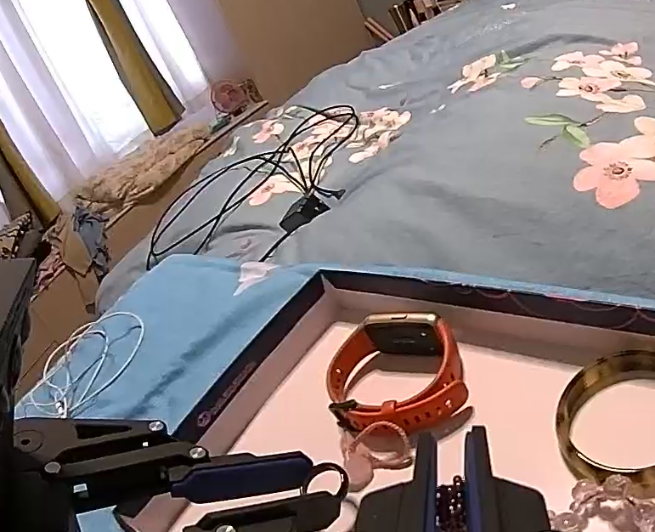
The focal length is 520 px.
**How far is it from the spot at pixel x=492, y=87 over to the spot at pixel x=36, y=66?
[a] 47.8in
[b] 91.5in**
b

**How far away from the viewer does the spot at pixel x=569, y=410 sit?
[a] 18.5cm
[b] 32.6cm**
a

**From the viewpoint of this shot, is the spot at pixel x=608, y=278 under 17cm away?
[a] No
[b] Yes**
a

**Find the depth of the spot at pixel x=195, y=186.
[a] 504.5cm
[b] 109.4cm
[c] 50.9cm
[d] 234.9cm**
b

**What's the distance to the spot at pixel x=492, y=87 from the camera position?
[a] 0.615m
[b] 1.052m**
a

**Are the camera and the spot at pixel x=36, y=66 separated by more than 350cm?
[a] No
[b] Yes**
a

